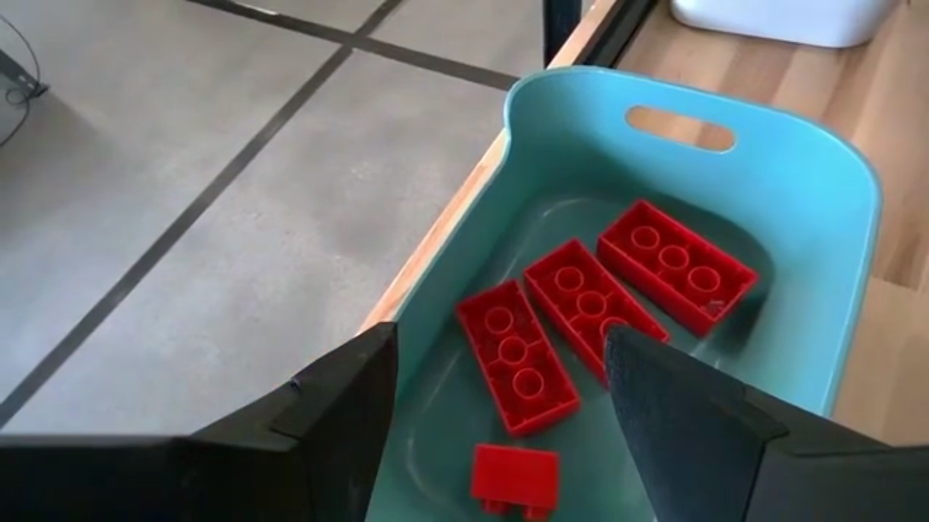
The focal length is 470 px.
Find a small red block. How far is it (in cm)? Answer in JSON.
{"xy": [585, 302], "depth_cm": 21.5}
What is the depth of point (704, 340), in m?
0.211
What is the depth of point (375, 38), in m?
1.776
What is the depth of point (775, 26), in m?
0.291
